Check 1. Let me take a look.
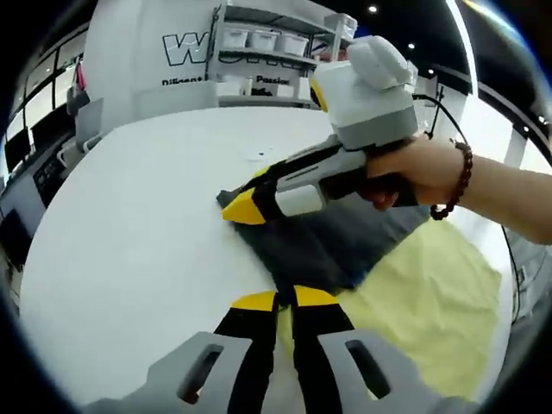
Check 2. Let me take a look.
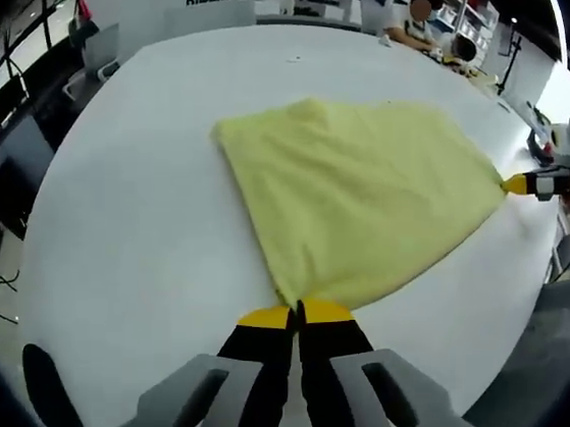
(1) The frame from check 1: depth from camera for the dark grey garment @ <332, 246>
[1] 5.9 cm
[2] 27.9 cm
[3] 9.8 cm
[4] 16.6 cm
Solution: 4
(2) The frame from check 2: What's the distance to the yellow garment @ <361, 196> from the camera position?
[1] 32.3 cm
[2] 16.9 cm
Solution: 2
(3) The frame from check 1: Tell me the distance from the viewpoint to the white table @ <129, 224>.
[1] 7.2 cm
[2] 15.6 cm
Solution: 2
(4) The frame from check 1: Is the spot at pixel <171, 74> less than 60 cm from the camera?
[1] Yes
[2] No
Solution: 2
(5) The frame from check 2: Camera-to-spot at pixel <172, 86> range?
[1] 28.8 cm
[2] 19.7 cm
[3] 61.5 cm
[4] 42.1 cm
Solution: 1
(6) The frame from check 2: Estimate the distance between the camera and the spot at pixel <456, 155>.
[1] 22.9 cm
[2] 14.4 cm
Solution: 1
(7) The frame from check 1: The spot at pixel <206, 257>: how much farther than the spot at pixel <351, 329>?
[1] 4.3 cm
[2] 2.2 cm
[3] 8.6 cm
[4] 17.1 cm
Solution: 3
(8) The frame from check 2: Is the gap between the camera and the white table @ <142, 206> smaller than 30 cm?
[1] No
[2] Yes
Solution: 2
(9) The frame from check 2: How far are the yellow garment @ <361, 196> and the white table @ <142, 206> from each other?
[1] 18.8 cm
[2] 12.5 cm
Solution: 1
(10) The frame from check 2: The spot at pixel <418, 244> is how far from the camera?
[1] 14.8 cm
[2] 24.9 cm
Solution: 1
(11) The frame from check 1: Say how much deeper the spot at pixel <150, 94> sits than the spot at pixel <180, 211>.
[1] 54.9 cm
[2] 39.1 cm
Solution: 2
